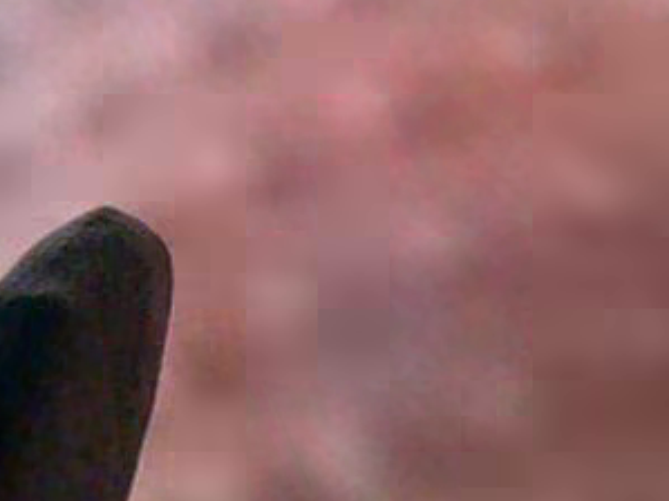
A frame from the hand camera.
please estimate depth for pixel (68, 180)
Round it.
Its depth is about 13 centimeters.
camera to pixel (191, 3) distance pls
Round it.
Around 12 centimeters.
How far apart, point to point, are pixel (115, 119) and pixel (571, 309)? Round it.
My estimate is 7 centimeters.
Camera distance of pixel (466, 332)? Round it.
Somewhere near 10 centimeters.
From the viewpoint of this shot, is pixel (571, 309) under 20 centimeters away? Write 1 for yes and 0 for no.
1
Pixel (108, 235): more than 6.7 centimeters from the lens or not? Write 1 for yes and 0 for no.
1
